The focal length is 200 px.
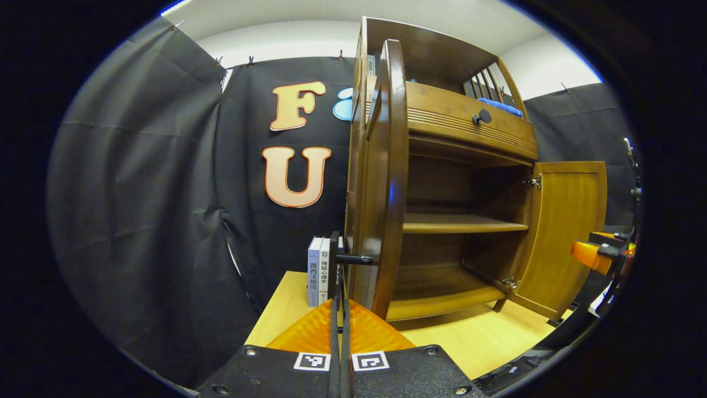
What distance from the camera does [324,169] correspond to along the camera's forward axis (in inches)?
18.38

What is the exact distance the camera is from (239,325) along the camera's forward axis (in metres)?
0.412

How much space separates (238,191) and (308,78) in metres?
0.399

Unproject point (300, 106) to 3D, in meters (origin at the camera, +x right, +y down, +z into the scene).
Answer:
(-0.133, -0.273, 0.456)

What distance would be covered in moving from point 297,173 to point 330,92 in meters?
0.263

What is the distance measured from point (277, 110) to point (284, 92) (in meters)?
0.064

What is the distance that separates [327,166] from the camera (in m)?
0.467

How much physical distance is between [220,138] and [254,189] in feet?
0.665

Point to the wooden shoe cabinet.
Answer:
(467, 137)

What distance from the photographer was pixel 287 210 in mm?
466

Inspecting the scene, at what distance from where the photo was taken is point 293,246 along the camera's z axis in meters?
0.469

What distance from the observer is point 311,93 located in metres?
0.457

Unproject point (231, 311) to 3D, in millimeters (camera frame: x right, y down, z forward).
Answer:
(-349, 371, 411)

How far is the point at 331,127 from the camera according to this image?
463mm

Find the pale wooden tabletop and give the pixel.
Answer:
(280, 315)

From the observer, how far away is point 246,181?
45.5 centimetres
